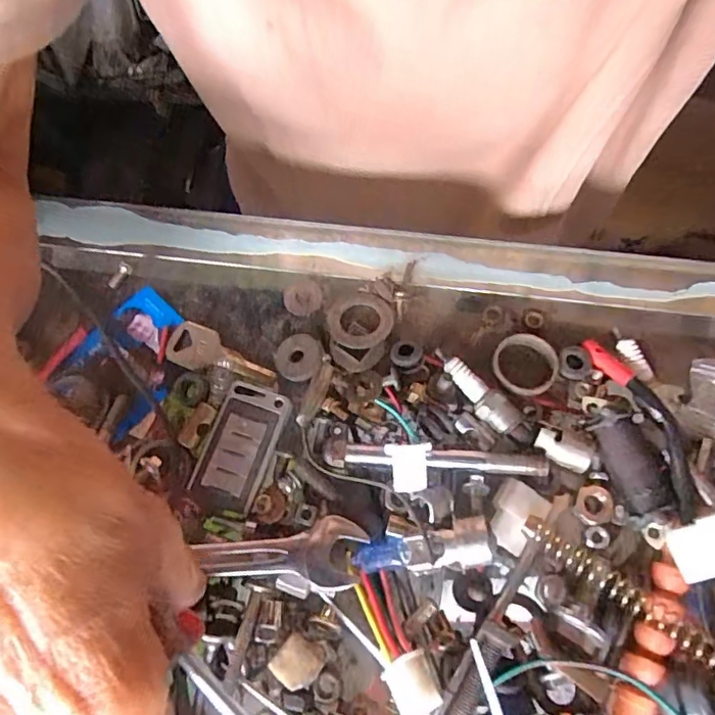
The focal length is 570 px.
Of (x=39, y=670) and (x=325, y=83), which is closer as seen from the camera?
(x=39, y=670)

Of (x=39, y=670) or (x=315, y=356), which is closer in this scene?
(x=39, y=670)

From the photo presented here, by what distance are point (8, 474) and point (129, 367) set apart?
0.158 meters

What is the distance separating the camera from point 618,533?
0.255 meters

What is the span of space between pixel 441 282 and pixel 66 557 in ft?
0.716

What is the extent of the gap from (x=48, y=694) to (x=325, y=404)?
0.528 ft

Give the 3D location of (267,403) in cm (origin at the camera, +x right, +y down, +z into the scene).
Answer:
(-4.3, 2.2, 27.2)

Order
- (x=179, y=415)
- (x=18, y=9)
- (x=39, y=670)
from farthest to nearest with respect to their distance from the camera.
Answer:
(x=179, y=415), (x=18, y=9), (x=39, y=670)

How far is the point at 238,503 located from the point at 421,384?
101 mm

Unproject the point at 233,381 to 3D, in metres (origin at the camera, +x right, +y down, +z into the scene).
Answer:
(-0.060, 0.012, 0.276)

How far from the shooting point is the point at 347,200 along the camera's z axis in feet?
1.325

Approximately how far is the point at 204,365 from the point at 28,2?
16.5 centimetres

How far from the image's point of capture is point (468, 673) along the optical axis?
0.227m

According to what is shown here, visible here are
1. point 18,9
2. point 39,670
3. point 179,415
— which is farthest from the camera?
point 179,415

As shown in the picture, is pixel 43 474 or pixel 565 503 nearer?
pixel 43 474

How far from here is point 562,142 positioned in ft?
0.916

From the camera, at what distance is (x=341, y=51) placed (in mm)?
267

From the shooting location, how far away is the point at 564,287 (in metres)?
0.300

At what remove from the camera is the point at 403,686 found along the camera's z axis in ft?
0.728

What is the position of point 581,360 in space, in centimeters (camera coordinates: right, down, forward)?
(10.7, 0.1, 27.3)

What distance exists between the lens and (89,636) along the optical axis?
0.449ft

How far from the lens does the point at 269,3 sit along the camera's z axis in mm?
240

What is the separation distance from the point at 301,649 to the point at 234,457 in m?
0.086
